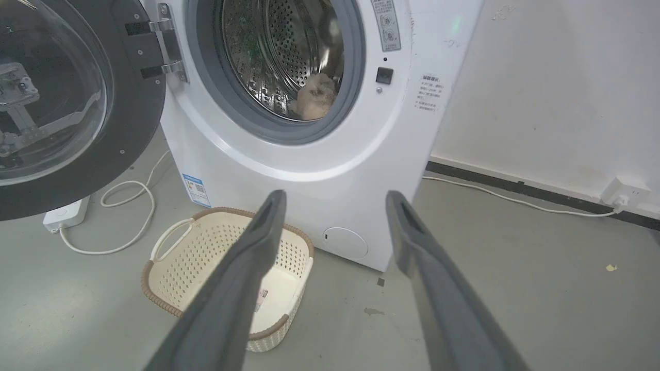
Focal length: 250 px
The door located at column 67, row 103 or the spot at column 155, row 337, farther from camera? the spot at column 155, row 337
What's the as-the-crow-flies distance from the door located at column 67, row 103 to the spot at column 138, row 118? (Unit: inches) roughly 4.8 in
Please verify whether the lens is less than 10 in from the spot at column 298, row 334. nope
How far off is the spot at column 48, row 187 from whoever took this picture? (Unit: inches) roughly 16.0 in
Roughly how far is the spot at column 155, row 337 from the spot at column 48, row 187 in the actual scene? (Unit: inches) roughly 14.0 in
